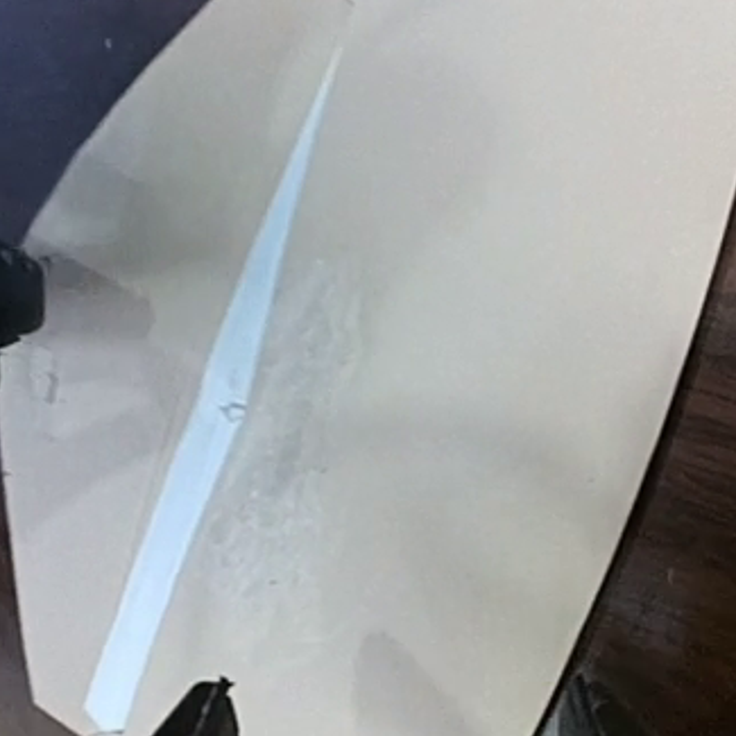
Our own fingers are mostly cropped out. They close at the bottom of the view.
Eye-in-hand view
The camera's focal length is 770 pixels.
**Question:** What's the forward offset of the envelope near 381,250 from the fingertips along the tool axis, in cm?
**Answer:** 8.2

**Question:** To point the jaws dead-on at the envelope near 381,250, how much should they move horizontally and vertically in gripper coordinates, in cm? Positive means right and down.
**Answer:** -0.3, -3.7

